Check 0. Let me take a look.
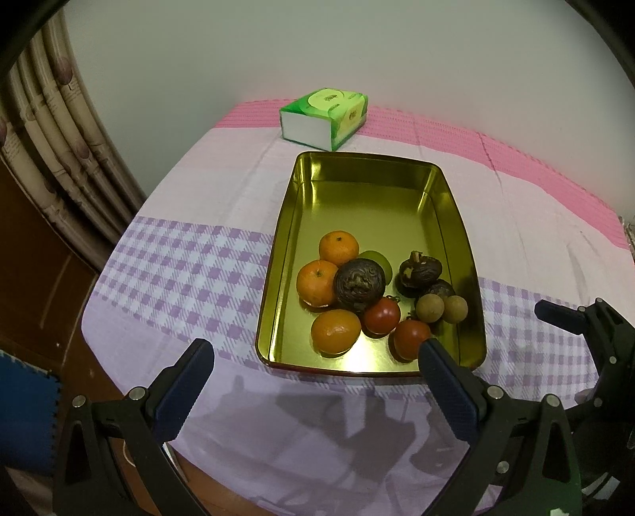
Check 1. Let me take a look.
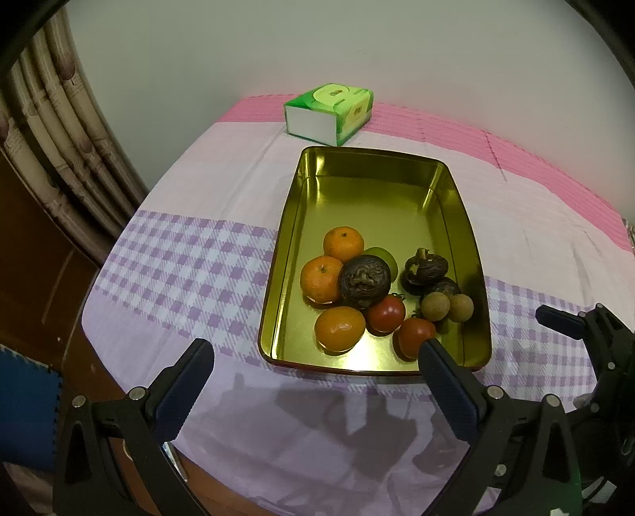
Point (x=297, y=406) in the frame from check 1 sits 17.9 cm from the camera.
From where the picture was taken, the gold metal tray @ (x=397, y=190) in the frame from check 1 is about 28.5 cm away.
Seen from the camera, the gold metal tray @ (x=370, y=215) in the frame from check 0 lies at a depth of 27.5 cm.
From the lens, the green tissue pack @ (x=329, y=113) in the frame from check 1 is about 29.3 cm away.
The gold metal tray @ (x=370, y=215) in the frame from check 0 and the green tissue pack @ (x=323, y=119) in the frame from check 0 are 16.1 cm apart.
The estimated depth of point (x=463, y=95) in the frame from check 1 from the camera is 33.8 cm.
